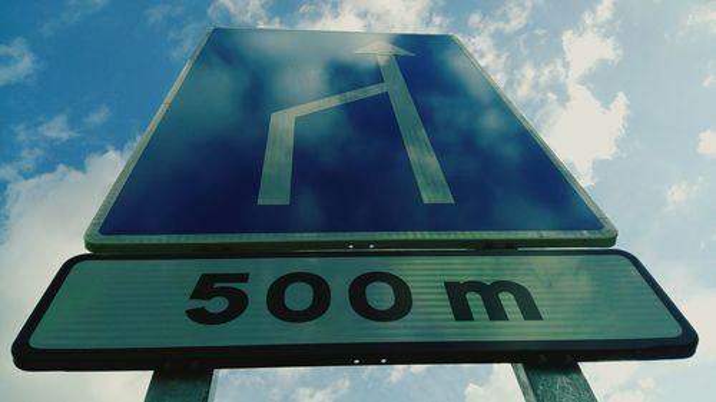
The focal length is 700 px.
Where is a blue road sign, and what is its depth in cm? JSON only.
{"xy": [340, 153], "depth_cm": 145.0}
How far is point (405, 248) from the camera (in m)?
1.232
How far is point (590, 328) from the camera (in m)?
1.096
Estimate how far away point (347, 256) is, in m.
1.171
